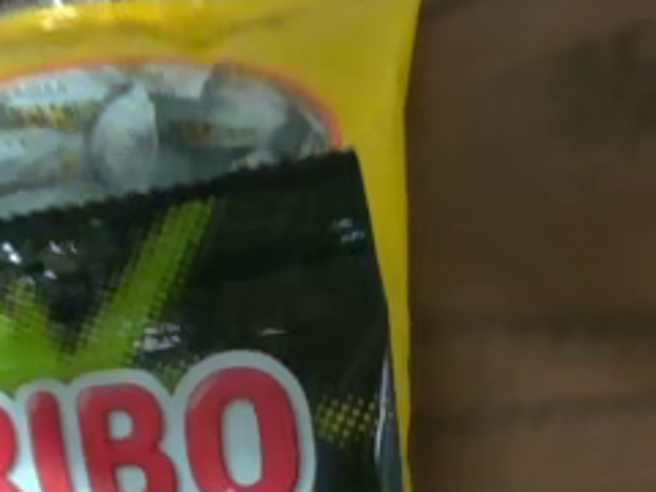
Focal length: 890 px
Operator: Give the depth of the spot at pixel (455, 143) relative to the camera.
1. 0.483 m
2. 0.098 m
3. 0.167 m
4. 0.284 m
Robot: 3
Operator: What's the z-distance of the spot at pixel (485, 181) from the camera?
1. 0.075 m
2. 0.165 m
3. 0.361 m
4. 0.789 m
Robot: 2
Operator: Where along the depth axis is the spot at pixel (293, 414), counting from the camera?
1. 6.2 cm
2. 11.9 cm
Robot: 2
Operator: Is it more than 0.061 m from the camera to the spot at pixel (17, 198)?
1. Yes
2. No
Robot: 1
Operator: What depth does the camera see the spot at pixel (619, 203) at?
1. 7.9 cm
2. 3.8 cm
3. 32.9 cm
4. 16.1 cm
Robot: 4
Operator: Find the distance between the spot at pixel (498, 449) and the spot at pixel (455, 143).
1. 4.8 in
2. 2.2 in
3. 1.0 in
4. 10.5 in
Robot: 2
